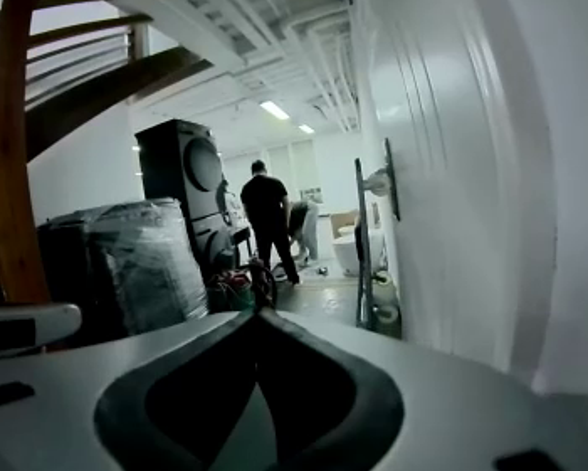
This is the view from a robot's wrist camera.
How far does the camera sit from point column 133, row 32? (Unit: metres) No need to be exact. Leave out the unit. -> 2.3
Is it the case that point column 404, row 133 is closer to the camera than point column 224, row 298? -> yes
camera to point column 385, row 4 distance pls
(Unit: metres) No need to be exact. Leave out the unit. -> 0.4
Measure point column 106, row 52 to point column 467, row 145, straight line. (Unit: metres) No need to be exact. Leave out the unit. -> 3.6
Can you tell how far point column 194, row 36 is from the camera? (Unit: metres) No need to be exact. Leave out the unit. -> 1.5
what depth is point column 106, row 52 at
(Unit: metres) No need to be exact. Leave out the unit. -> 2.0
